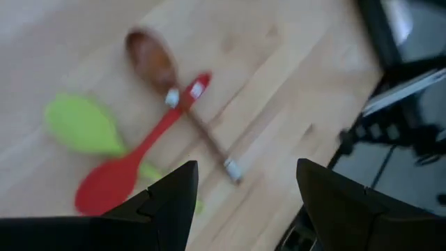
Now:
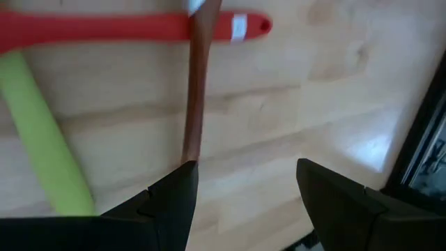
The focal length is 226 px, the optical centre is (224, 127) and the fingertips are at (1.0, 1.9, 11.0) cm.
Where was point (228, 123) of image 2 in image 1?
[228, 124]
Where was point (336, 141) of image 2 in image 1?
[311, 79]
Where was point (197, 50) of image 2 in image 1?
[188, 111]
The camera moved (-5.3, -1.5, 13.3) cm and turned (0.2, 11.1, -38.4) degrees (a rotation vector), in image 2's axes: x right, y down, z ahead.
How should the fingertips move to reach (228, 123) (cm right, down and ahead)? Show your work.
Same point in image 1: (228, 124)
Lens distortion: small
Corrected for the turn = (228, 124) rotated by (-0.2, -11.1, 38.4) degrees = (188, 114)
Disparity in x = 188 − 228 = -40 px
Pixels from centre = 188 − 224 = -36 px
Depth = (focal length × move right − pixels from centre × move ahead) ÷ disparity = (226 × (-5.3) − (-36) × 13.3) ÷ (-40) = (-1197.8 − (-478.8)) ÷ (-40) = -719 ÷ (-40) = 18.0 cm
Right of the camera = (x − centre x) × depth ÷ focal length = (228 − 224) × 18.0 ÷ 226 = 0.3 cm
Down from the camera = (y − centre y) × depth ÷ focal length = (123 − 127) × 18.0 ÷ 226 = -0.3 cm
From the fingertips = (right, down, depth) − fingertips = (0.3, -0.3, 18.0) − (1.0, 1.9, 11.0) = (-0.7, -2.2, 7.0) cm
Would closing now pinch that exact spot? no
